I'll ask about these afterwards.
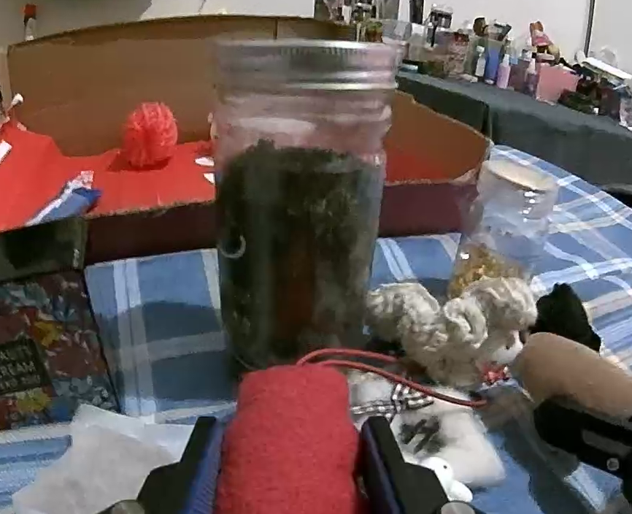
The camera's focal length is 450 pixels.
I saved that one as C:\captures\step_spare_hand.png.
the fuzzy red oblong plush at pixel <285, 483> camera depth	92 millimetres
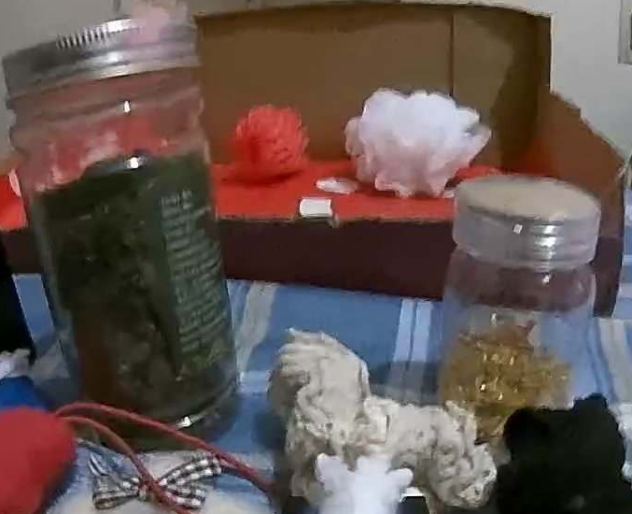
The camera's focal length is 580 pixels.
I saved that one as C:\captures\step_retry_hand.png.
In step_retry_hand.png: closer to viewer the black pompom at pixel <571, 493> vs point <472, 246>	the black pompom at pixel <571, 493>
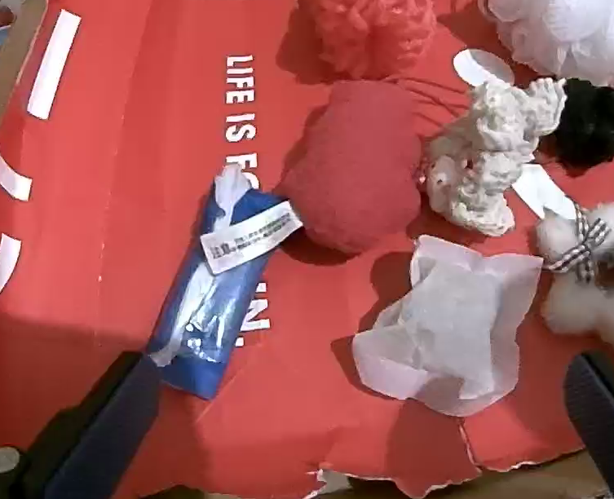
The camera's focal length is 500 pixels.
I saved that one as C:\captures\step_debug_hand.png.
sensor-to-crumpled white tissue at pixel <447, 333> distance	148 millimetres
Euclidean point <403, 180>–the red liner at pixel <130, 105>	118 millimetres
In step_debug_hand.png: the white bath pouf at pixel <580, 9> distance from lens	177 millimetres
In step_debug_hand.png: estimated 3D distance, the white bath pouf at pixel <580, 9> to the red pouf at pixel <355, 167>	129 millimetres
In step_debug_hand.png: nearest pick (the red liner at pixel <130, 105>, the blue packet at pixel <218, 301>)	the blue packet
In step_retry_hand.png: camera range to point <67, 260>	151 millimetres
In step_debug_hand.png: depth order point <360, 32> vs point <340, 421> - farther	point <360, 32>
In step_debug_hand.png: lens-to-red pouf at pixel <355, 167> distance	164 millimetres
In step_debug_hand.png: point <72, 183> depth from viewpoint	172 millimetres
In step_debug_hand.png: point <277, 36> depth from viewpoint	239 millimetres
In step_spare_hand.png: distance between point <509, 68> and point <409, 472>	1539 millimetres
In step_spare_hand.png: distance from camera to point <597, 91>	1314 millimetres
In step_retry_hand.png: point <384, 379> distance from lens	205 millimetres
